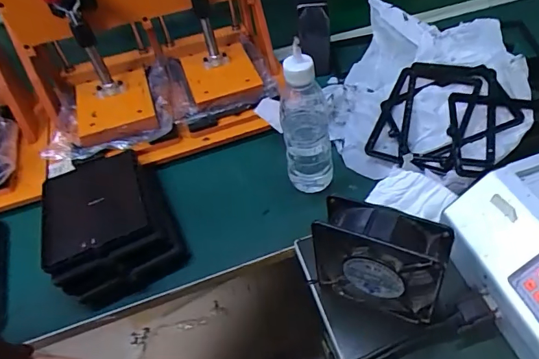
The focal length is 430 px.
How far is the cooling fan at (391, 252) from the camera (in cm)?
41.2
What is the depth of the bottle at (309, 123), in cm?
52.0
